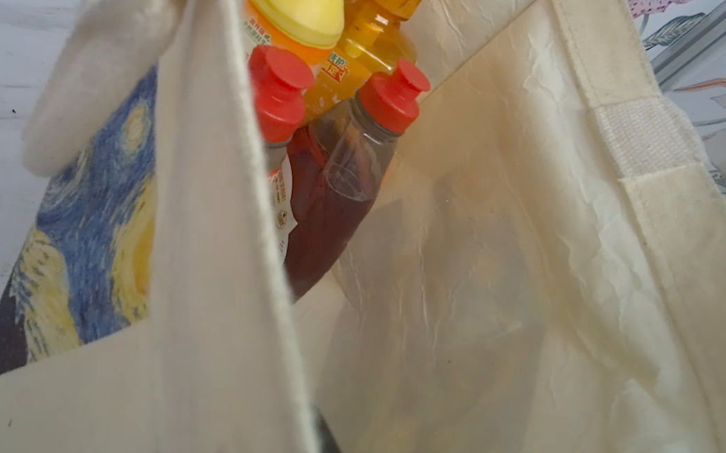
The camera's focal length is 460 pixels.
* **deeper object, the point at x=21, y=21 vs the point at x=667, y=415:** point at x=21, y=21
* **farther object (the point at x=713, y=52 | the point at x=337, y=0):** point at x=713, y=52
* **camera depth of the point at x=578, y=150 (cm):** 23.9
* **depth at the point at x=391, y=149 (cm):** 24.1
* **the point at x=697, y=145 z-depth (cm):** 22.0
